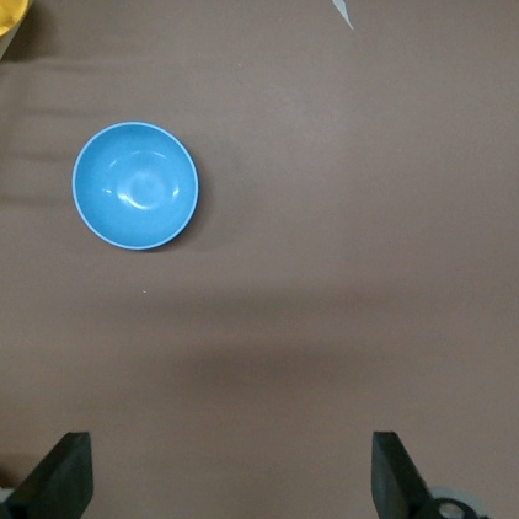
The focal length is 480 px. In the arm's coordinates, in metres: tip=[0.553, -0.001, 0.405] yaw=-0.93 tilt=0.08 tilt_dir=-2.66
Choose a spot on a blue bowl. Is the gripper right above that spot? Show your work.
Blue bowl: at (134, 174)
Spot straight below the gripper: (259, 256)
Gap right in the picture ≈ -0.139 m
Gap up in the picture ≈ 0.099 m
Picture right, in the arm's axes = (cos(yaw), sin(yaw)) = (cos(-0.93), sin(-0.93)) = (0.598, -0.802)
Picture up, in the arm's axes = (-sin(yaw), cos(yaw)) = (0.802, 0.598)
Move = gap right * picture right + gap up * picture up = -0.139 * (0.598, -0.802) + 0.099 * (0.802, 0.598) = (-0.004, 0.171) m
New position = tip + move = (0.553, -0.001) + (-0.004, 0.171) = (0.549, 0.170) m
Length of the move = sqrt((-0.004)^2 + 0.171^2) = 0.171 m
Lined up (within 0.02 m)? 0.171 >= 0.02, so no
